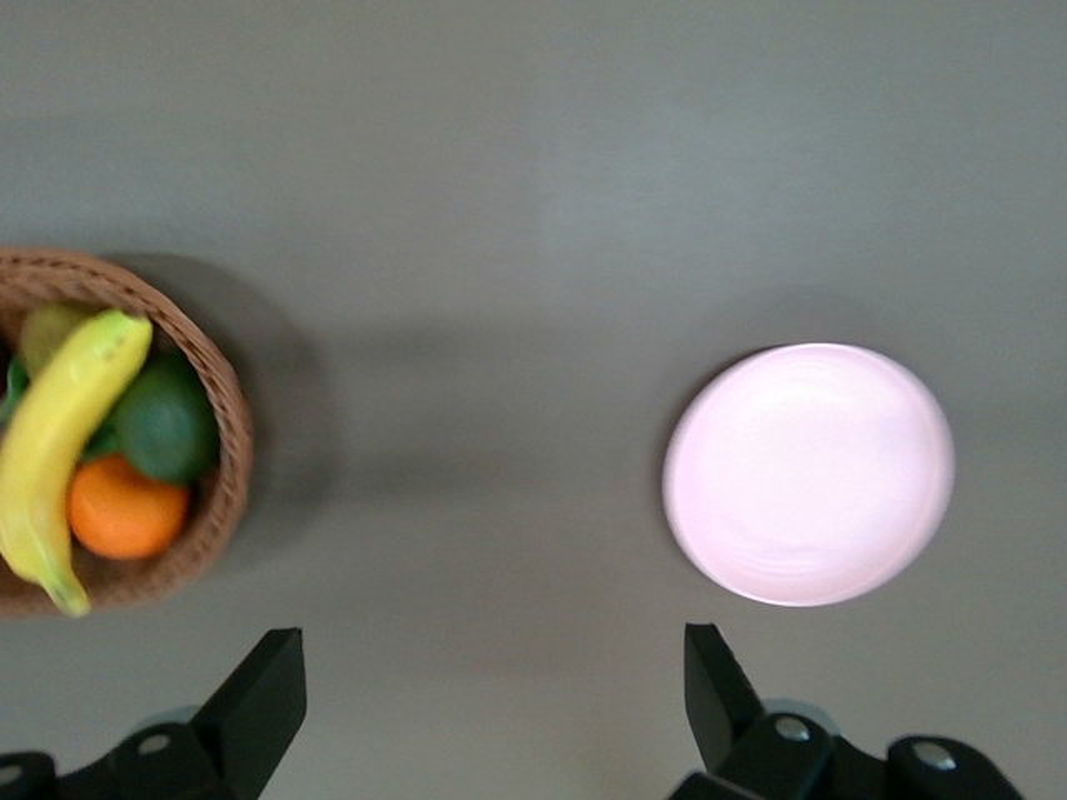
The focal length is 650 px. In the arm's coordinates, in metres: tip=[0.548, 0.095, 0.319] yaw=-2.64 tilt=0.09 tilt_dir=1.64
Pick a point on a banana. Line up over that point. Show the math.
Banana: pixel (59, 450)
Spot straight below the gripper: (535, 398)
Offset right in the picture: about -0.296 m
Offset up in the picture: about -0.017 m
Picture right, in the arm's axes = (cos(yaw), sin(yaw)) = (cos(-2.64), sin(-2.64)) = (-0.877, -0.481)
Picture up, in the arm's axes = (-sin(yaw), cos(yaw)) = (0.481, -0.877)
Move = offset right * picture right + offset up * picture up = -0.296 * (-0.877, -0.481) + (-0.017) * (0.481, -0.877) = (0.251, 0.157) m
Target = tip + move = (0.548, 0.095) + (0.251, 0.157) = (0.799, 0.252) m
Distance to move = sqrt(0.251^2 + 0.157^2) = 0.296 m
Lined up already (within 0.02 m)? 0.296 >= 0.02, so no
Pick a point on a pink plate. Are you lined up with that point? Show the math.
Pink plate: pixel (811, 472)
Spot straight below the gripper: (535, 398)
Offset right in the picture: about 0.202 m
Offset up in the picture: about -0.055 m
Picture right, in the arm's axes = (cos(yaw), sin(yaw)) = (cos(-2.64), sin(-2.64)) = (-0.877, -0.481)
Picture up, in the arm's axes = (-sin(yaw), cos(yaw)) = (0.481, -0.877)
Move = offset right * picture right + offset up * picture up = 0.202 * (-0.877, -0.481) + (-0.055) * (0.481, -0.877) = (-0.204, -0.049) m
Target = tip + move = (0.548, 0.095) + (-0.204, -0.049) = (0.344, 0.046) m
Distance to move = sqrt((-0.204)^2 + (-0.049)^2) = 0.210 m
Lined up (within 0.02 m)? 0.210 >= 0.02, so no
